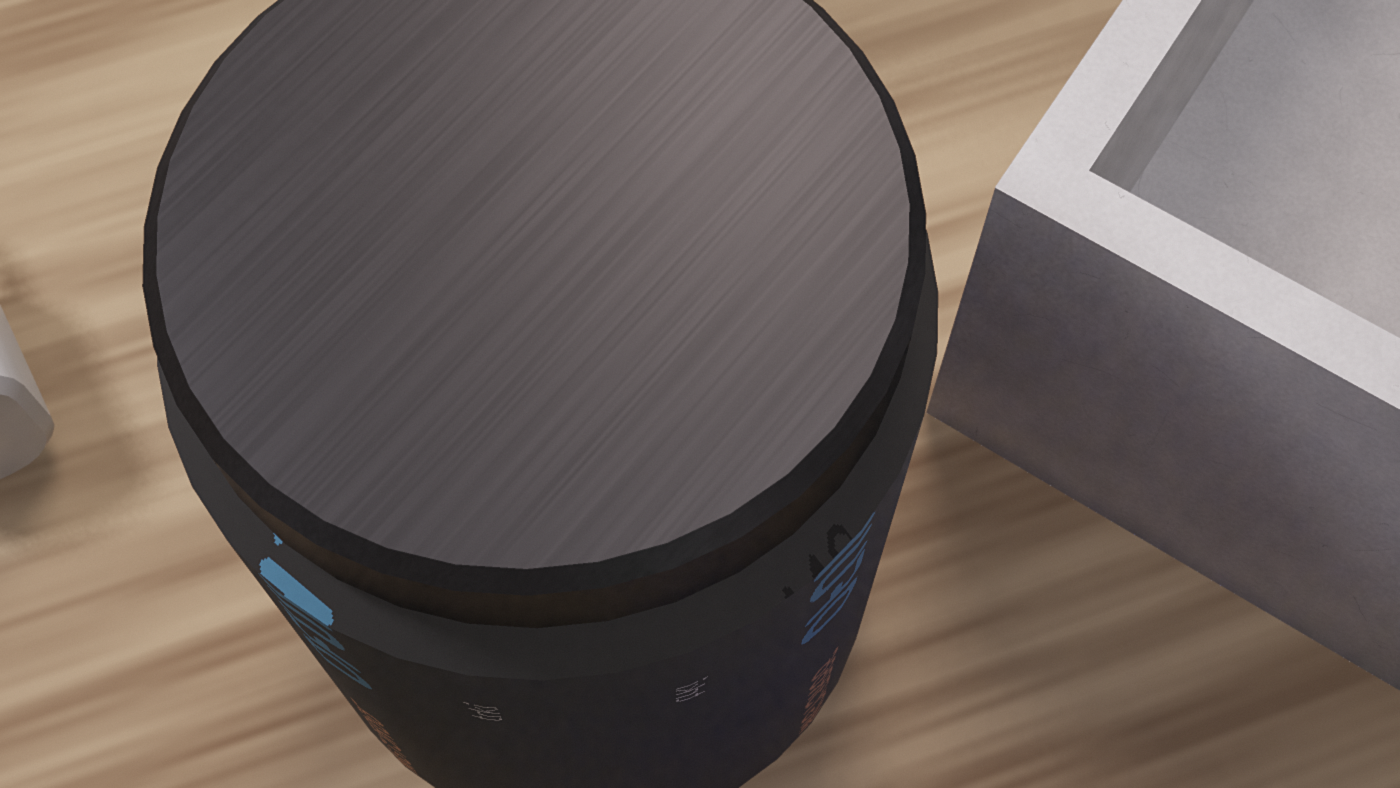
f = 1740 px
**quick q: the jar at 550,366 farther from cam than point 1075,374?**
no

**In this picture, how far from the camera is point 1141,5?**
24.0cm

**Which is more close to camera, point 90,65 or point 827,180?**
point 827,180

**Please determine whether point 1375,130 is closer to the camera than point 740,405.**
no

